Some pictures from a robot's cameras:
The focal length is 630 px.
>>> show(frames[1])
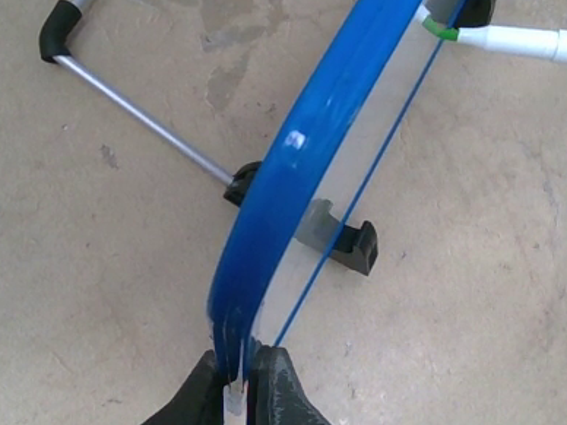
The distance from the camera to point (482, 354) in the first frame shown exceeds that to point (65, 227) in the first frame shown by 57mm.
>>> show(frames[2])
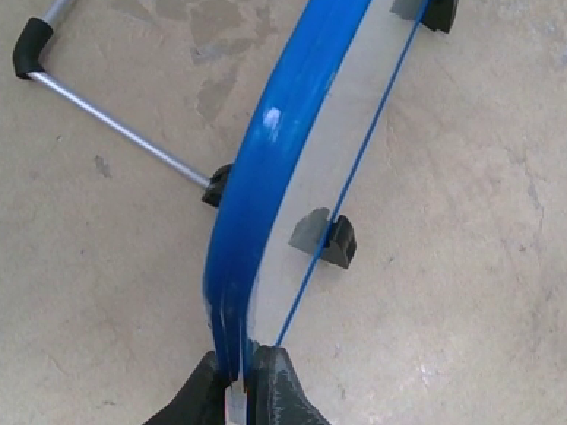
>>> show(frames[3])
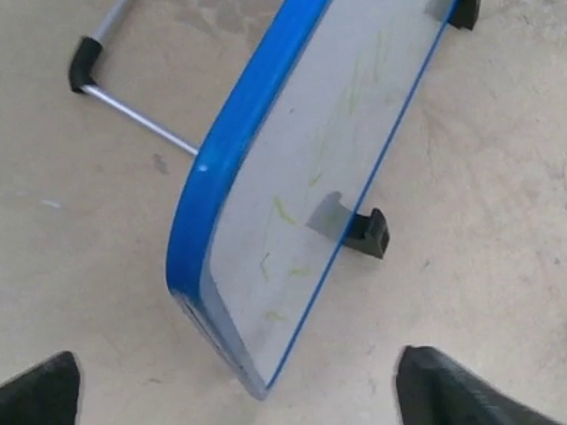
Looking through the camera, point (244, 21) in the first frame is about 305mm away.
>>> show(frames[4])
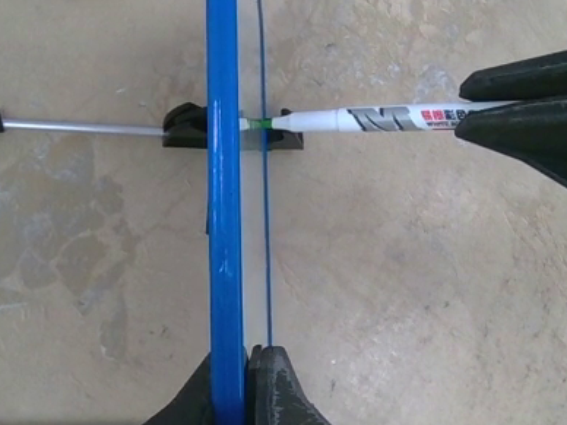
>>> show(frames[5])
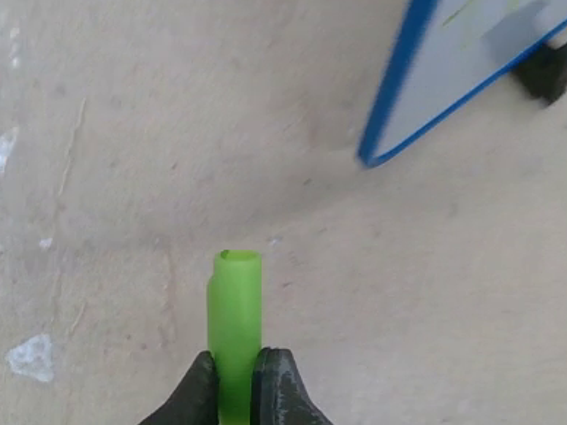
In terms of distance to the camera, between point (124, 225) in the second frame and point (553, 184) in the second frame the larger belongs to point (553, 184) in the second frame.
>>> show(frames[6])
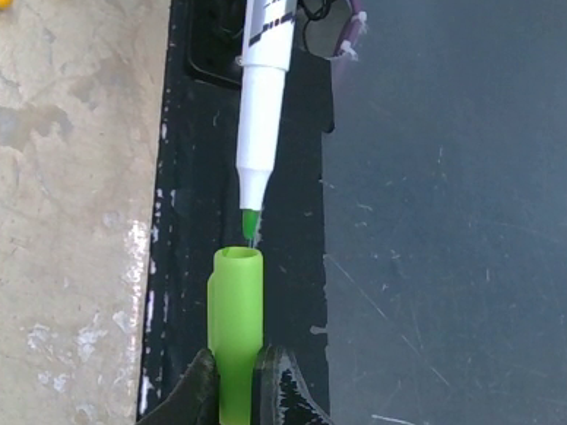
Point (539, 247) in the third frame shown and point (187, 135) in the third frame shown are 205mm apart.
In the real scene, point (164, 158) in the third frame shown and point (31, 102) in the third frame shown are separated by 65mm, point to point.
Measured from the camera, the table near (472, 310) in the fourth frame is 366mm away.
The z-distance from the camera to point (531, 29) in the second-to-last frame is 223mm.
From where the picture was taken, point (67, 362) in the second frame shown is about 255mm away.
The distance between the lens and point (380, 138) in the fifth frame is 207mm.
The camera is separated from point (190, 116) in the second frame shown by 298mm.
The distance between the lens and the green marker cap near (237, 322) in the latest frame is 138mm.
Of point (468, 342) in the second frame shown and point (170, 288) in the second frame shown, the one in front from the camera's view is point (170, 288) in the second frame shown.
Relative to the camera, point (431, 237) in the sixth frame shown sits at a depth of 457mm.
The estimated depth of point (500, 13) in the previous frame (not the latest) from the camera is 180mm.
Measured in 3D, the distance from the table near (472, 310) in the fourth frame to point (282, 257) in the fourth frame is 119mm.
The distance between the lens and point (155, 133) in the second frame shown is 290mm.
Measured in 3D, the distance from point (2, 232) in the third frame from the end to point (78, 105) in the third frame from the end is 75mm.
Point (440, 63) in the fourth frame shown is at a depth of 389mm.
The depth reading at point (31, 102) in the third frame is 294mm.
